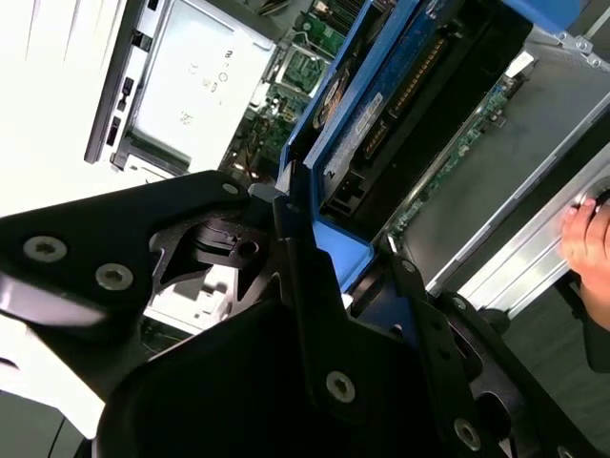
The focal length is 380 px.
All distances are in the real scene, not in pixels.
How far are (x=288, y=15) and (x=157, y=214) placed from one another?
380mm

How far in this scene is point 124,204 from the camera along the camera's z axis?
0.08 metres

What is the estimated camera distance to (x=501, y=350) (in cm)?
10.6

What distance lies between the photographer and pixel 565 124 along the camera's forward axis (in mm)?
311

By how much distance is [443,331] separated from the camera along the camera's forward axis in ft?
0.32

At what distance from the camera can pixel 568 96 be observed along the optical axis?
0.33m

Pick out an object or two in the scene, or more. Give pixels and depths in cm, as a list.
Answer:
- disk [381, 106]: 12.4 cm

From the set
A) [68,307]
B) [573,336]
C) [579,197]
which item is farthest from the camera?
[573,336]

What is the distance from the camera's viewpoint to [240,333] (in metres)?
0.07

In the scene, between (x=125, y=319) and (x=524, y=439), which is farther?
(x=524, y=439)

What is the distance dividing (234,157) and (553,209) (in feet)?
1.44

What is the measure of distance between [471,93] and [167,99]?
0.25 m

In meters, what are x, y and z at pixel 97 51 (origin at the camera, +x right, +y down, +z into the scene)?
(-0.236, -0.202, 0.428)

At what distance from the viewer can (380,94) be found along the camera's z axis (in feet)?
0.42

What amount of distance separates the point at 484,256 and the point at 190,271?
0.32 m

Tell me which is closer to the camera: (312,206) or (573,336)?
(312,206)

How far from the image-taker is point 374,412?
0.07 meters

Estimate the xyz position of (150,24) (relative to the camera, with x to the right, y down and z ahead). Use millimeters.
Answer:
(-108, -142, 261)
